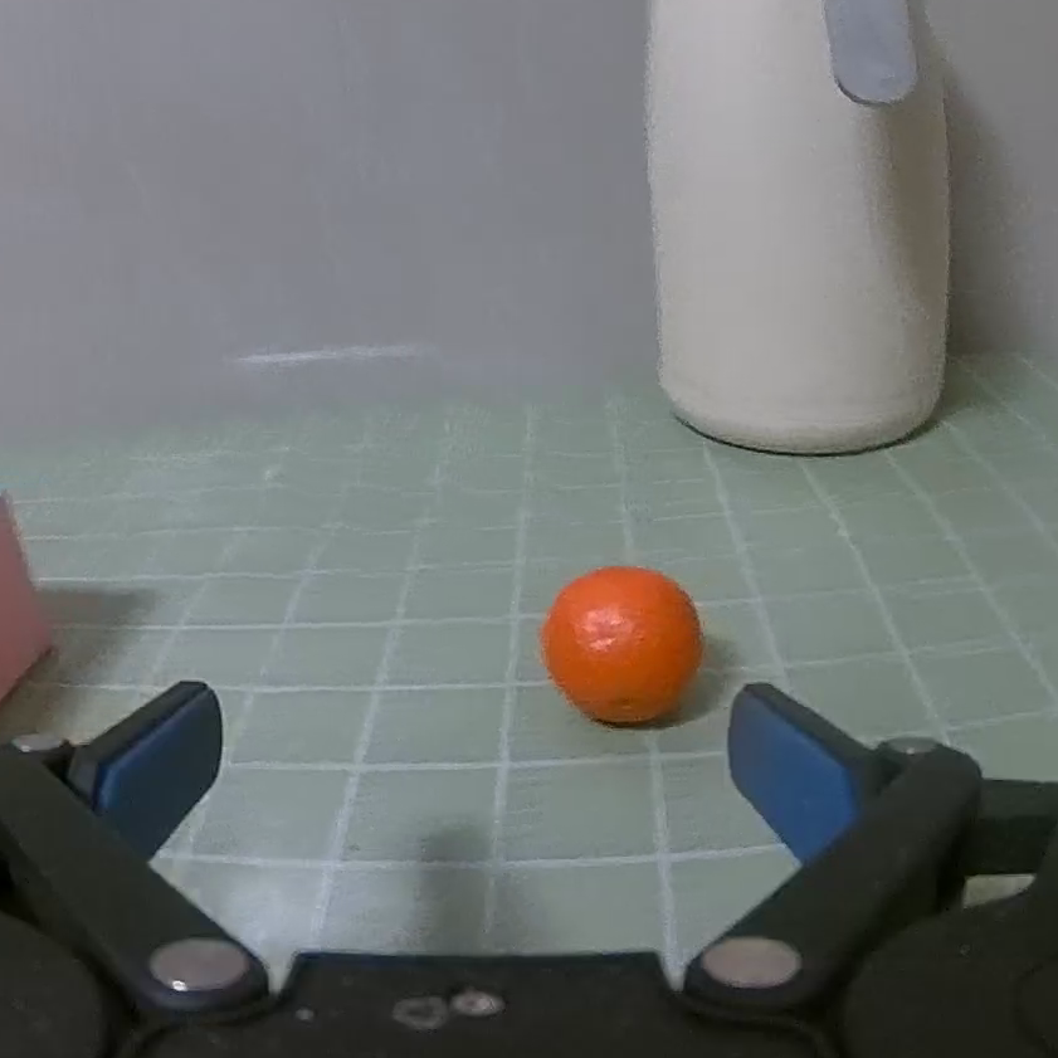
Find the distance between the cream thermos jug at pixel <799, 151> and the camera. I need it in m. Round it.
0.32 meters

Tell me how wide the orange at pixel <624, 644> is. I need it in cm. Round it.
4 centimeters

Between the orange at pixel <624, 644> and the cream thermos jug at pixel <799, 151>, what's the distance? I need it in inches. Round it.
8 inches

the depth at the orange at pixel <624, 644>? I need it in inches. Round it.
9 inches

